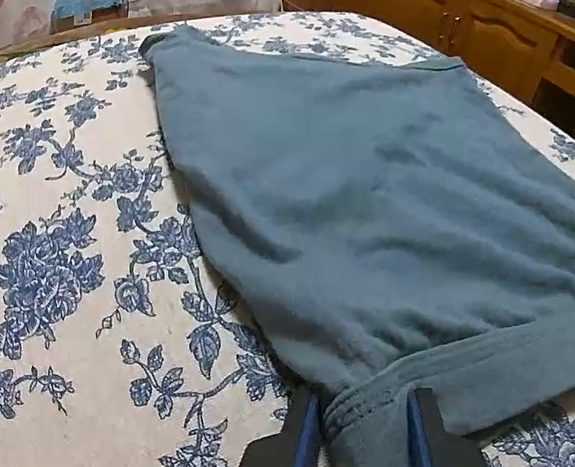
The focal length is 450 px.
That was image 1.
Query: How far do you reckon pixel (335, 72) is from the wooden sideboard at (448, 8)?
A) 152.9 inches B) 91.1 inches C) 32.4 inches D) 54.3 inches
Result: D
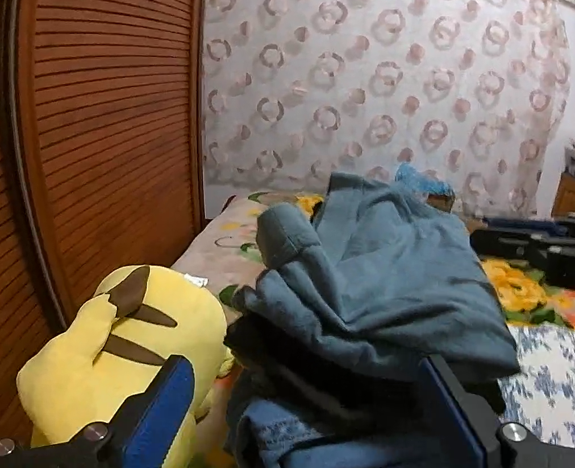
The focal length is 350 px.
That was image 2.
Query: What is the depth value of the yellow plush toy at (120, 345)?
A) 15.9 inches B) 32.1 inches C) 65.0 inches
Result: A
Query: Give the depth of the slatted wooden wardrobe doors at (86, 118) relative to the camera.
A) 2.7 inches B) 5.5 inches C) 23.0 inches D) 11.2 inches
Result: C
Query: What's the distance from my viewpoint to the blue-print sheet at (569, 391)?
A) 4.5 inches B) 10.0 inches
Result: B
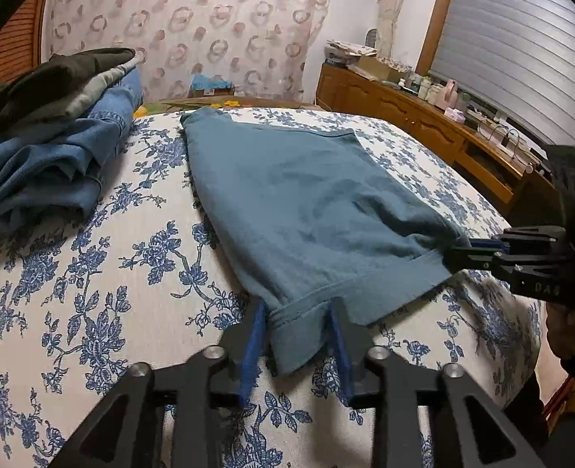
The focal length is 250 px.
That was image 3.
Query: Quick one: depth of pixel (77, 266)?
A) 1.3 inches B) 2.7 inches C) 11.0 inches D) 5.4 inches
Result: D
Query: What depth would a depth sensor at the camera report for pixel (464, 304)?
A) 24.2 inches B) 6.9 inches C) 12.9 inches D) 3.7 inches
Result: B
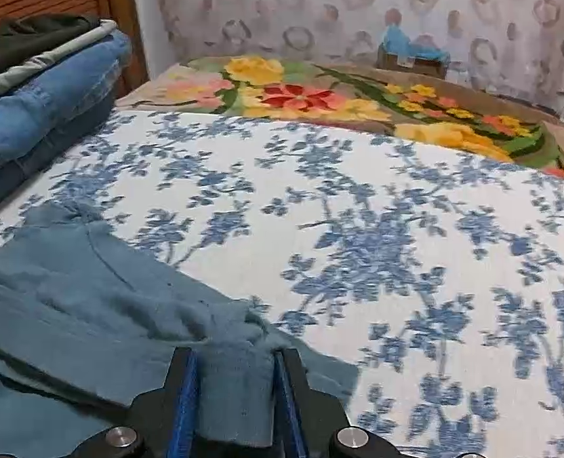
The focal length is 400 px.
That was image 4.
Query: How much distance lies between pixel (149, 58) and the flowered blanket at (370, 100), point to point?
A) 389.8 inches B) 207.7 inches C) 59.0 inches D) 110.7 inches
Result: C
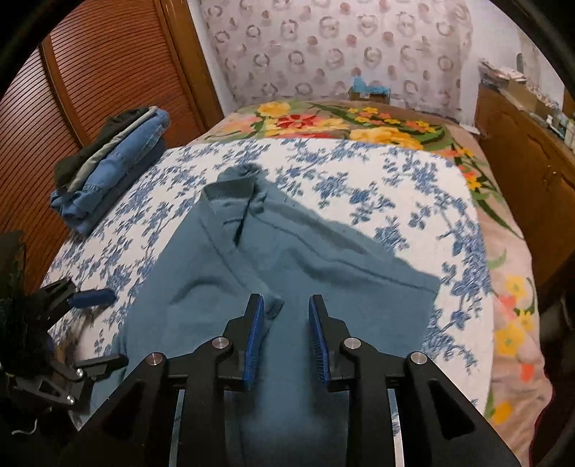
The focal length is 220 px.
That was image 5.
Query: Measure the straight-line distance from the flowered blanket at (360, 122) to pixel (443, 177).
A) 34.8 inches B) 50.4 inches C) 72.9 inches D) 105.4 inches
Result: A
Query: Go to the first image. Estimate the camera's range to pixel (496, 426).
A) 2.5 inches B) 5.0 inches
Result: B
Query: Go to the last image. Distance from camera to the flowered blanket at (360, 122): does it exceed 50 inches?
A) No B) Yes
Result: A
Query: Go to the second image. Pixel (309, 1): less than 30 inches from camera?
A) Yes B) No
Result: B
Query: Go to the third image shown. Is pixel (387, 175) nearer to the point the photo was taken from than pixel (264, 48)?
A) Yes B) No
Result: A
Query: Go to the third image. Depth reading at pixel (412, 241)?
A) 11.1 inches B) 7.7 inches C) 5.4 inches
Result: B
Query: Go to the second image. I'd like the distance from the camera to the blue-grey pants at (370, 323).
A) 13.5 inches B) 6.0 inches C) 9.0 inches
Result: B
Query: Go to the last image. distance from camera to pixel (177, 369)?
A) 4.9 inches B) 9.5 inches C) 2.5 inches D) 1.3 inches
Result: C
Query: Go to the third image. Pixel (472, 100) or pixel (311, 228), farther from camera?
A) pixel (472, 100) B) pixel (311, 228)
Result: A
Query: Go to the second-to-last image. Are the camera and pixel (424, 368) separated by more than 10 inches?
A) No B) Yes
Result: A
